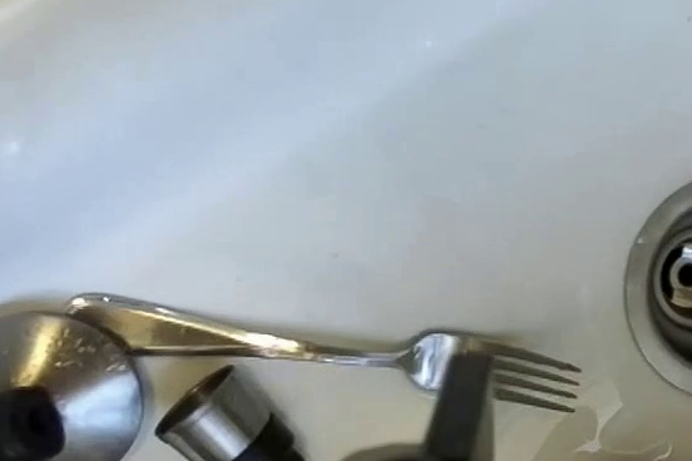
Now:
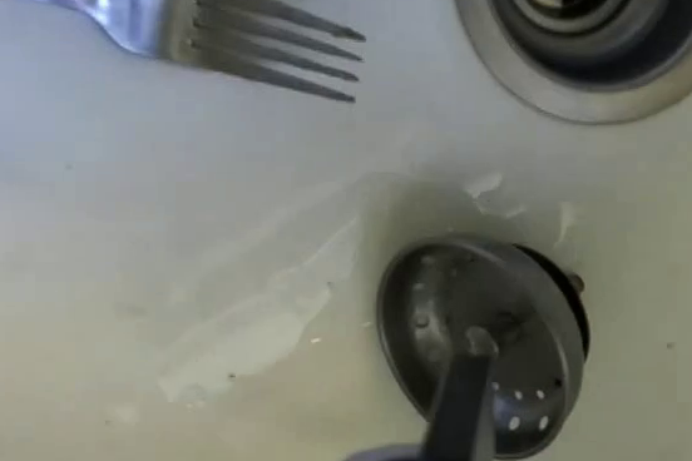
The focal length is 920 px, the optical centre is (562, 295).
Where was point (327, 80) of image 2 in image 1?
[556, 398]
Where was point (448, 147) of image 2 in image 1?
[632, 428]
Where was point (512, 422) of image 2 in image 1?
out of view
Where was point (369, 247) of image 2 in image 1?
out of view
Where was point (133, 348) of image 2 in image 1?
out of view
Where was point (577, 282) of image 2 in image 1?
out of view
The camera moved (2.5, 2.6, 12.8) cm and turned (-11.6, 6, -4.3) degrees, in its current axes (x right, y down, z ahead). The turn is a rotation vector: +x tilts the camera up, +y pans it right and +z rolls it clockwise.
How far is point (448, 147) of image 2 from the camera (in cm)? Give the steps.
In image 1: (632, 428)
Lens distortion: small
Without the rotation = (632, 428) rotated by (11.6, -6, 4.3) degrees = (532, 242)
Shift in y = 242 - 147 = 95 px
Pixels from centre = 242 - 295 = -53 px
Depth = (focal length * move down - pixels from centre * move ahead) / shift = (920 * 2.6 - (-53) * 12.8) / 95 = (2392 - (-678.4)) / 95 = 3070.4 / 95 = 32.3 cm
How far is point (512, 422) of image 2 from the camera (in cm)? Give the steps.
In image 1: out of view, so can't triangulate
Depth ≈ 30.2 cm
